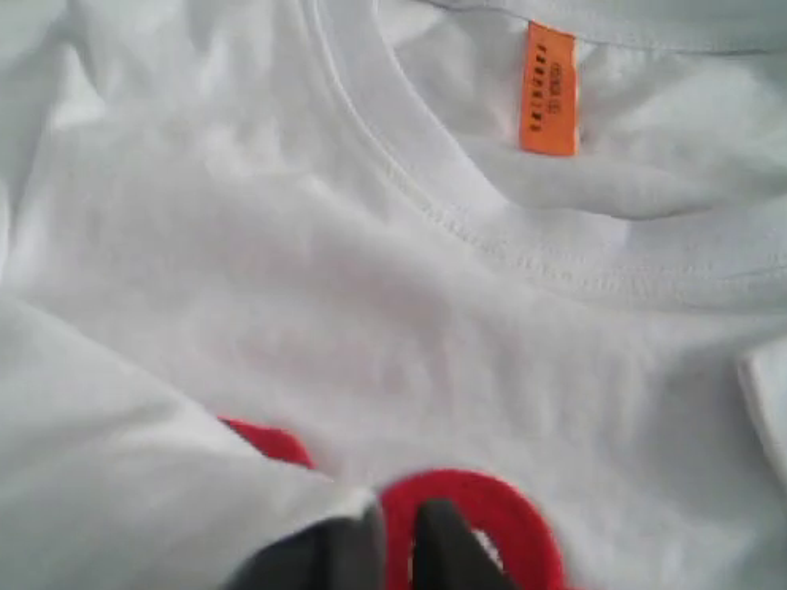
1. Is the ribbed collar at (x=591, y=237) less than 30 cm from the gripper's fingertips? Answer yes or no.
Yes
2. Is the orange neck tag at (x=549, y=88) less than 9 cm from the gripper's fingertips? Answer yes or no.
No
3. Is the red lettering at (x=510, y=524) less than 2 cm from the gripper's fingertips? Answer yes or no.
No
